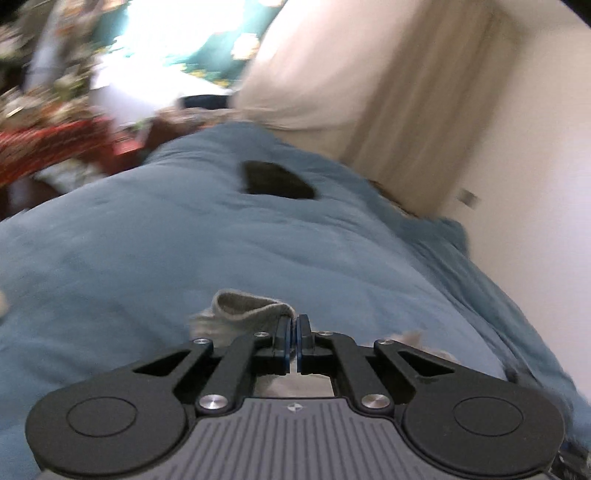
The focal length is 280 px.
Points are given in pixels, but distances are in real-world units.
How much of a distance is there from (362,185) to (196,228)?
1184 millimetres

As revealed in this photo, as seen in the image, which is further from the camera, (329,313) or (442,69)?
(442,69)

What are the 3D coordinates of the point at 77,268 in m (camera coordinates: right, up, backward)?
(-0.249, -0.012, -0.245)

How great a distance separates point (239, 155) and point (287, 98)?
69.3 centimetres

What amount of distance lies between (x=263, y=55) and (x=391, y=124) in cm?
94.5

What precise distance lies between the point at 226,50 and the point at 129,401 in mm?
1985

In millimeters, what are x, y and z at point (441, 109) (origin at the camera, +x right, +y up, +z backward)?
(982, 987, -1442)

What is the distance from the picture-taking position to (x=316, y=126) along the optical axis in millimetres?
1612

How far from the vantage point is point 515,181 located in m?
1.16

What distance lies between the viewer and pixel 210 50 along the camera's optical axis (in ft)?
4.56

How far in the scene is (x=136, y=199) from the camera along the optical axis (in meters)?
0.45

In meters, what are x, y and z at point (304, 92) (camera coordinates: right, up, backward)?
(0.066, 1.041, -1.509)

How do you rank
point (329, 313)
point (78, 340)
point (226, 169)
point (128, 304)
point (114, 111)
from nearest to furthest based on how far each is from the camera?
point (78, 340), point (128, 304), point (329, 313), point (226, 169), point (114, 111)

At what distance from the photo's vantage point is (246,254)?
1.618ft

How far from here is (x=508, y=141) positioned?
1.25m

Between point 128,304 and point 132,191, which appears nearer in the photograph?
point 128,304

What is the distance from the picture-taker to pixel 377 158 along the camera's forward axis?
1.67 metres

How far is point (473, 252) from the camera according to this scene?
1.36 meters

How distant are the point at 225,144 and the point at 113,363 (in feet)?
3.74

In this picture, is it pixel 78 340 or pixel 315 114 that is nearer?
pixel 78 340

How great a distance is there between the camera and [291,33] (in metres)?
1.34

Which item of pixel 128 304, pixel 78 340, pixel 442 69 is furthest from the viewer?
pixel 442 69

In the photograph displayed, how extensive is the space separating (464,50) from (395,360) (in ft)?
7.11
